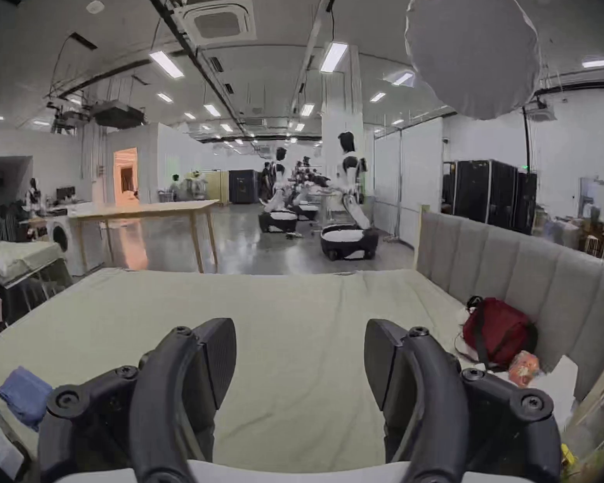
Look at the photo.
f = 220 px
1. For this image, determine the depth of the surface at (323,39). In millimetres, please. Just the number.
4366
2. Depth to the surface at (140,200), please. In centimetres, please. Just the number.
589.8
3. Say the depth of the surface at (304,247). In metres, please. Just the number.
3.190
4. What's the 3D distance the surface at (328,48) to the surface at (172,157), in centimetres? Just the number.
614.2
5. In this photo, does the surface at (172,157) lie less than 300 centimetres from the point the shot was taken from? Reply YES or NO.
NO
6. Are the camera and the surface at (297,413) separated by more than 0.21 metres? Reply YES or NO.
YES
